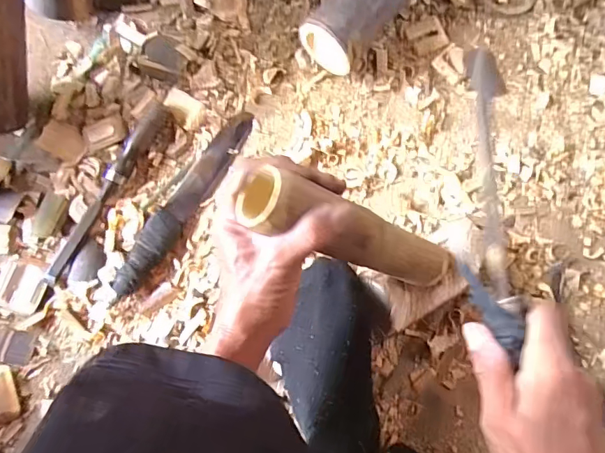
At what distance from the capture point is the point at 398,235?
1.341 ft

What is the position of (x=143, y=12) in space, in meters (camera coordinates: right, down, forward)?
(-0.201, -0.273, 0.589)

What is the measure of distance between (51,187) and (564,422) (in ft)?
1.860

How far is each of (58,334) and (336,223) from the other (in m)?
0.384

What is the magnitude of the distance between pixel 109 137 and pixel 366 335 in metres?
0.384

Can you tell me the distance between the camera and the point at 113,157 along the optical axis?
55.9 centimetres

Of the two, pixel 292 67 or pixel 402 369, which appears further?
pixel 292 67

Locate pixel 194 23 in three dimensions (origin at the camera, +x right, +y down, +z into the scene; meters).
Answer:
(-0.135, -0.257, 0.578)

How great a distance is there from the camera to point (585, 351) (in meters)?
0.479

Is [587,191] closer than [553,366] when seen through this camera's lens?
No

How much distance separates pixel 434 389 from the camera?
48.9cm

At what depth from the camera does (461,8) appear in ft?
1.845

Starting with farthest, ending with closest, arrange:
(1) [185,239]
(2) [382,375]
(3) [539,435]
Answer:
(1) [185,239]
(2) [382,375]
(3) [539,435]

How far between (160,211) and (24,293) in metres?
0.175

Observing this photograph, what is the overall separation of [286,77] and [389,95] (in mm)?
131

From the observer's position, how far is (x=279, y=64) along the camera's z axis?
1.864 feet

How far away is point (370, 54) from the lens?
22.04 inches

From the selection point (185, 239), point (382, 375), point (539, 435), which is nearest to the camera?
point (539, 435)

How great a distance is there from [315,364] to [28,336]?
13.44 inches

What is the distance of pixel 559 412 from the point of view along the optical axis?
26.0cm

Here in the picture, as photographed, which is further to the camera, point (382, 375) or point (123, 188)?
point (123, 188)

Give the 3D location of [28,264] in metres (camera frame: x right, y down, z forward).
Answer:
(-0.313, 0.044, 0.543)

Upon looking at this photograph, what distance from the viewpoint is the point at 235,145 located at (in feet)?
1.830
